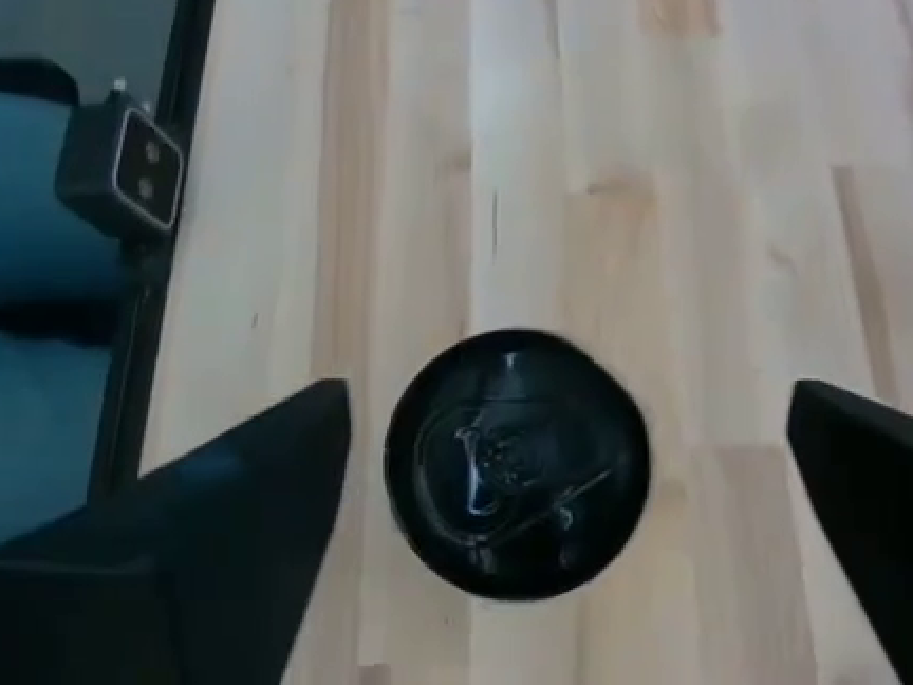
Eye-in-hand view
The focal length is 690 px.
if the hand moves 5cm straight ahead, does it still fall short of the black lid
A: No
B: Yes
A
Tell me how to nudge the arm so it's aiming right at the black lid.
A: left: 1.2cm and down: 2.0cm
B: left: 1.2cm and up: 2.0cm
A
